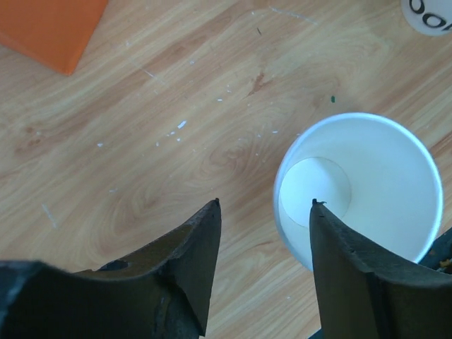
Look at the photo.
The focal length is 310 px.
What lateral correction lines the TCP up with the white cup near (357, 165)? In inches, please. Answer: Right: 2.4 inches.
